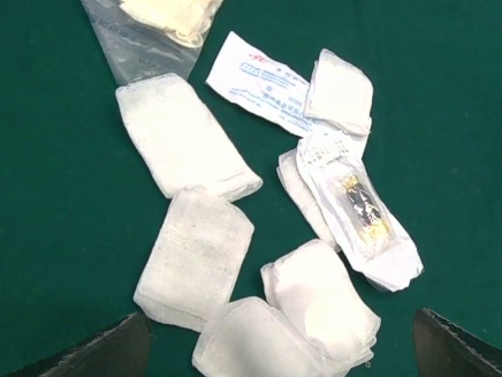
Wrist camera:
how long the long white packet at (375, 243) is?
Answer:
Roughly 11 cm.
